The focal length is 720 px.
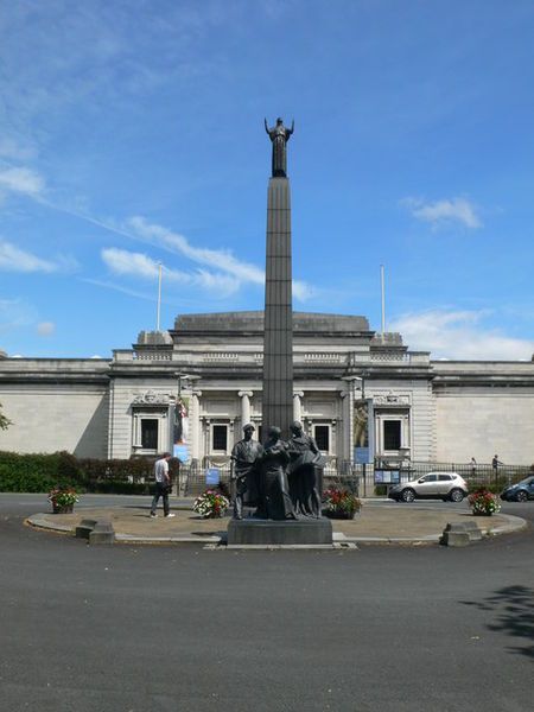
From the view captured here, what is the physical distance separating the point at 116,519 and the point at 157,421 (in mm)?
28792

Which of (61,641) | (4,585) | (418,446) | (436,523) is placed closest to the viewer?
(61,641)

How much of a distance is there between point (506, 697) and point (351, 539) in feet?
31.3

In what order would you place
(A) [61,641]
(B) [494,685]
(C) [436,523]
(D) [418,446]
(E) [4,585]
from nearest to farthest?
(B) [494,685] → (A) [61,641] → (E) [4,585] → (C) [436,523] → (D) [418,446]

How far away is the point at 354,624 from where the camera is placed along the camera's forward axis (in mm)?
7906

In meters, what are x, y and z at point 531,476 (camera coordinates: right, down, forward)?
(14.63, 6.68, 39.75)

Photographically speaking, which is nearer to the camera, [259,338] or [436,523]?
[436,523]

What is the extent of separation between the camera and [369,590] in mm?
9820

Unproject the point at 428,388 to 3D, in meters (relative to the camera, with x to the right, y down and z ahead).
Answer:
(11.09, 2.24, 49.12)

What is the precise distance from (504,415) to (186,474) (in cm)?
2350

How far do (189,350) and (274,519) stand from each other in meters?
36.5

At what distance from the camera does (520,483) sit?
120 feet

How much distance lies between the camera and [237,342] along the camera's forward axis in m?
53.6

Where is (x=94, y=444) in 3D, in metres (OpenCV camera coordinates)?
(-12.66, 6.48, 52.59)

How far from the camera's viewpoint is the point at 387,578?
1073 centimetres

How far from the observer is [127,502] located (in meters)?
30.3

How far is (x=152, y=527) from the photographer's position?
1795 cm

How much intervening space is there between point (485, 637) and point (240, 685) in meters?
2.86

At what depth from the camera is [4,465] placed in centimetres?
3831

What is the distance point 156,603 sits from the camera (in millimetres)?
8977

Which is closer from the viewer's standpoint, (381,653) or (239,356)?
(381,653)

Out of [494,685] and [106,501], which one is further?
[106,501]

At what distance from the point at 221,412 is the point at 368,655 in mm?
43493
